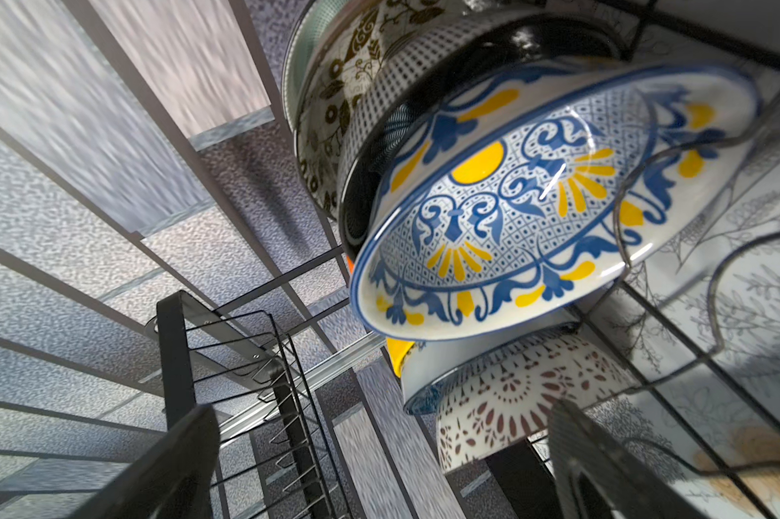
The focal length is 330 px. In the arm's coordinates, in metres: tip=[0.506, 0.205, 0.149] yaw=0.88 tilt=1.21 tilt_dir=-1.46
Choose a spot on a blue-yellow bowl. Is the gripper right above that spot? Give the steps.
Blue-yellow bowl: at (544, 199)
Where the gripper would land: (695, 222)
Gap right in the picture ≈ -0.035 m
Gap up in the picture ≈ -0.021 m, after correcting for the viewing angle (in raw pixels, the point is above the landing spot)
Picture right, in the arm's axes = (cos(yaw), sin(yaw)) = (cos(0.88), sin(0.88)) = (0.637, 0.771)
Picture up, in the arm's axes = (-sin(yaw), cos(yaw)) = (-0.771, 0.637)
Move = gap right * picture right + gap up * picture up = -0.035 * (0.637, 0.771) + (-0.021) * (-0.771, 0.637) = (-0.006, -0.040) m
Target = tip + move = (0.506, 0.205) + (-0.006, -0.040) = (0.500, 0.165) m
Distance to move = sqrt((-0.006)^2 + (-0.040)^2) = 0.040 m
Lined up (within 0.02 m)? 0.040 >= 0.02, so no
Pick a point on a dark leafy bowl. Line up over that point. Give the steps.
Dark leafy bowl: at (363, 51)
Where the gripper would land: (695, 222)
Gap right in the picture ≈ -0.092 m
Gap up in the picture ≈ 0.028 m
Picture right, in the arm's axes = (cos(yaw), sin(yaw)) = (cos(0.88), sin(0.88)) = (0.637, 0.771)
Picture up, in the arm's axes = (-sin(yaw), cos(yaw)) = (-0.771, 0.637)
Move = gap right * picture right + gap up * picture up = -0.092 * (0.637, 0.771) + 0.028 * (-0.771, 0.637) = (-0.080, -0.053) m
Target = tip + move = (0.506, 0.205) + (-0.080, -0.053) = (0.426, 0.152) m
Distance to move = sqrt((-0.080)^2 + (-0.053)^2) = 0.096 m
Already lined up (within 0.02 m)? 0.096 >= 0.02, so no
